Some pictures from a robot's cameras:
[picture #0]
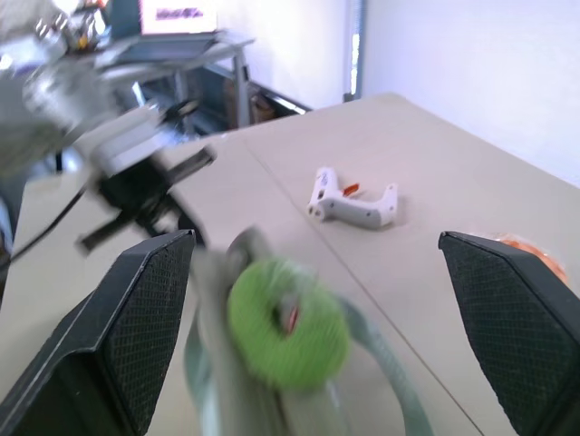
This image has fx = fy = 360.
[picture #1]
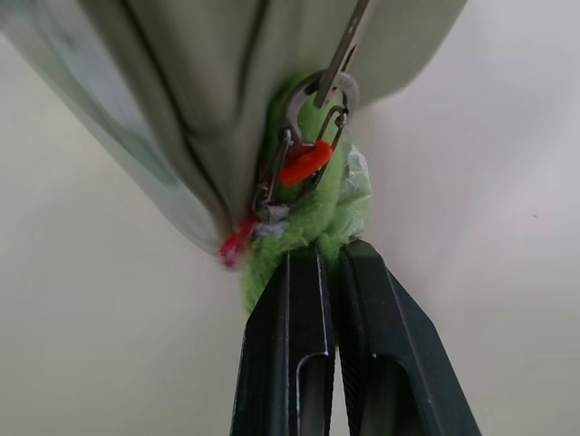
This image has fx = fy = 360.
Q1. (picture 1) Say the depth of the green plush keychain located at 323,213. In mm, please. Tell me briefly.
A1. Its depth is about 82 mm.

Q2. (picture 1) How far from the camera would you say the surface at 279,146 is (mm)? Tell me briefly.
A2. About 77 mm from the camera.

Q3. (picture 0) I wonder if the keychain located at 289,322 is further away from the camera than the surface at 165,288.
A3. Yes.

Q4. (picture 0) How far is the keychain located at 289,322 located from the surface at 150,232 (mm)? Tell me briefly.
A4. My estimate is 139 mm.

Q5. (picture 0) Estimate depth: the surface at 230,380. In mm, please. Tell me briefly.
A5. Depth: 188 mm.

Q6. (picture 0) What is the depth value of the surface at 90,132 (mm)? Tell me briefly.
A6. About 211 mm.

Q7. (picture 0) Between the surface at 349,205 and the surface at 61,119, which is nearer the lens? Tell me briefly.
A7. The surface at 61,119 is nearer the lens.

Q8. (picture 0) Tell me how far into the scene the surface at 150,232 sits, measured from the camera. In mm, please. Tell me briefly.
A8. 273 mm, roughly.

